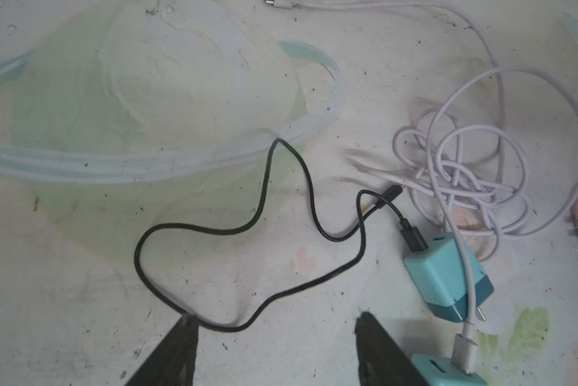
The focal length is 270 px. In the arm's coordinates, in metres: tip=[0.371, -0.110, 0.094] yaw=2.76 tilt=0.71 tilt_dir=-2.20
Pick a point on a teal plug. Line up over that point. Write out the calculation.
Teal plug: pixel (436, 268)
Spot straight below the gripper: (252, 289)
Error right in the image ~ 0.124 m
Error up in the image ~ 0.011 m
Image right, in the arm's axes = (cos(yaw), sin(yaw)) = (cos(2.76), sin(2.76)) = (-0.928, 0.372)
Image up, in the arm's axes = (-sin(yaw), cos(yaw)) = (-0.372, -0.928)
Move = error right * image right + error up * image up = 0.124 * (-0.928, 0.372) + 0.011 * (-0.372, -0.928) = (-0.119, 0.036) m
Target = tip + move = (0.371, -0.110) + (-0.119, 0.036) = (0.252, -0.074) m
Length of the move = sqrt((-0.119)**2 + 0.036**2) = 0.124 m
Lined up already (within 0.02 m)? 0.124 >= 0.02, so no
